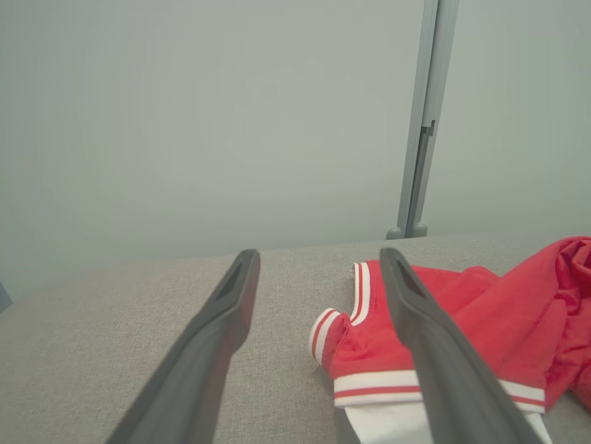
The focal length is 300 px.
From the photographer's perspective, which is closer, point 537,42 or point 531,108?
point 537,42

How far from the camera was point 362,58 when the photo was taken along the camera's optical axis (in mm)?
598

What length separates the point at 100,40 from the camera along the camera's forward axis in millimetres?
545

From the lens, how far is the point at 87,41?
0.54m

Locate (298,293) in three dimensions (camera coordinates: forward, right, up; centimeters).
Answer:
(35.0, 0.4, -8.3)

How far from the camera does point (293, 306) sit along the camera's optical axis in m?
0.33

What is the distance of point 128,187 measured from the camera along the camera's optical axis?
657 mm

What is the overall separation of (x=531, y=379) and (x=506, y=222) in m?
0.76

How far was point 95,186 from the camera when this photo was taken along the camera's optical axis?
647 millimetres

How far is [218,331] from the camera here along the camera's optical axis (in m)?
0.07

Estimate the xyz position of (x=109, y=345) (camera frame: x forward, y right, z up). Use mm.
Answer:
(300, -180, -120)

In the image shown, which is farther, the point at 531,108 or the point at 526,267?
the point at 531,108

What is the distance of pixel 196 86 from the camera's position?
1.944ft

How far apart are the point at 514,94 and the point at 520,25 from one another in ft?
0.45

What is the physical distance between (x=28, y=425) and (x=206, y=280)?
0.20 metres

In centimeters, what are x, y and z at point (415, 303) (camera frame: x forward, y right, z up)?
(7.7, 3.2, -2.2)

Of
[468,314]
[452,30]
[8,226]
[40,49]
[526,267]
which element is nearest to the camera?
[468,314]

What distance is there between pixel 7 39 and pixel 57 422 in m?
0.62

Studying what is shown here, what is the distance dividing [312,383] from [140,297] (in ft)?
0.80

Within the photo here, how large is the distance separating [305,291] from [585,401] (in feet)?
0.87

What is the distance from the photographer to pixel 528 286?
0.729 feet

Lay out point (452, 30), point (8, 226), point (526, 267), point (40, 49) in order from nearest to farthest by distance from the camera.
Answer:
1. point (526, 267)
2. point (40, 49)
3. point (452, 30)
4. point (8, 226)

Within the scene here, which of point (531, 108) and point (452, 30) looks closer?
point (452, 30)
